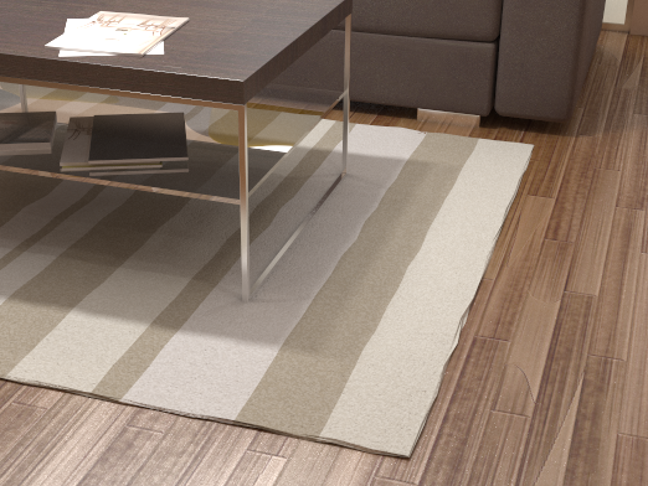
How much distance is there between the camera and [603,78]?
4.30 m

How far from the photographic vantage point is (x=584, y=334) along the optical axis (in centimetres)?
255

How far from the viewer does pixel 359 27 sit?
12.2 feet

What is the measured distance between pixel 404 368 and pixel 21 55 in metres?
1.13

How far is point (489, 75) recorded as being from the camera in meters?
3.67

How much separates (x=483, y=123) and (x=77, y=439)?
212cm

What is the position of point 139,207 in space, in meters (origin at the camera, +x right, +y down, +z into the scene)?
(-0.52, -0.10, 3.11)

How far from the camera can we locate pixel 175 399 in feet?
7.44

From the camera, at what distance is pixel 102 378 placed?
2.33 m

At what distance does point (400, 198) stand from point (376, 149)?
41cm

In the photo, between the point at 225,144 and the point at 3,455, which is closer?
the point at 3,455

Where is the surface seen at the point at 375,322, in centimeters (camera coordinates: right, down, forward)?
(12, 19, 257)

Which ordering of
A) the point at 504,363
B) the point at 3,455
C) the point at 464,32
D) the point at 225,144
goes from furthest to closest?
1. the point at 464,32
2. the point at 225,144
3. the point at 504,363
4. the point at 3,455

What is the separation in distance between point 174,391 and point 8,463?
0.37m

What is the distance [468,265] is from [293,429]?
2.76ft

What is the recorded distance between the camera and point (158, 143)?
2.80 meters

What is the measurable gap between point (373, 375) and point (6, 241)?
114 centimetres

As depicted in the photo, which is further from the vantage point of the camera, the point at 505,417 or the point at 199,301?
the point at 199,301

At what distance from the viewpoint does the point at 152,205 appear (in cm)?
313

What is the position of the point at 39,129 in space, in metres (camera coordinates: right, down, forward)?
(-0.74, -0.30, 2.89)

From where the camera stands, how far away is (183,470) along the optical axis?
2072mm

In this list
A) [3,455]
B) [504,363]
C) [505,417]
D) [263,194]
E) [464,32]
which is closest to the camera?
[3,455]

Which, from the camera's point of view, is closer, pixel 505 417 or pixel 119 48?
pixel 505 417
